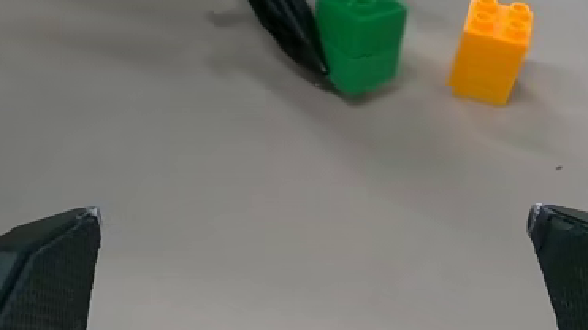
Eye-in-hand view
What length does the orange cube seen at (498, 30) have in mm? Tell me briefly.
It measures roughly 48 millimeters.
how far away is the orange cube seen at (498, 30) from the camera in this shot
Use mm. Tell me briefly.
Approximately 300 millimeters.
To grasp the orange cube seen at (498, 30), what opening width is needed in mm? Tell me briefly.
30 millimeters or so.
